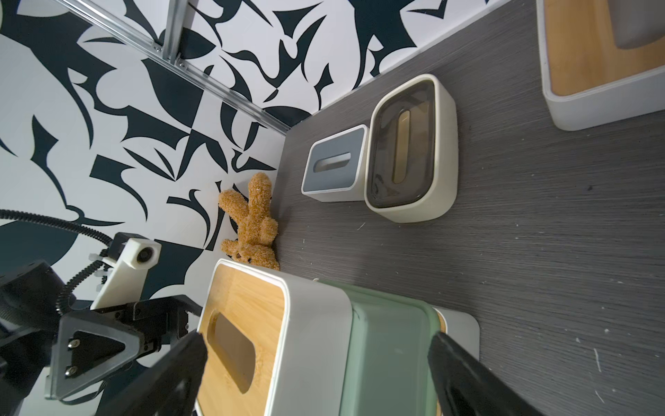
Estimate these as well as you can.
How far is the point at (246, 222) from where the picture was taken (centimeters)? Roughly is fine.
Maybe 70cm.
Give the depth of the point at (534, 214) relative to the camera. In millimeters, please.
The point at (534, 214) sits about 260mm away.
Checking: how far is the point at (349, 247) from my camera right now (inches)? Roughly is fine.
Its depth is about 18in.
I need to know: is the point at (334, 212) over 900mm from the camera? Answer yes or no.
no
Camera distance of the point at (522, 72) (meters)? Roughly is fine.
Roughly 0.31m.
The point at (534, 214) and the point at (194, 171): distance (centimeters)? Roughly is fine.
About 79cm apart.
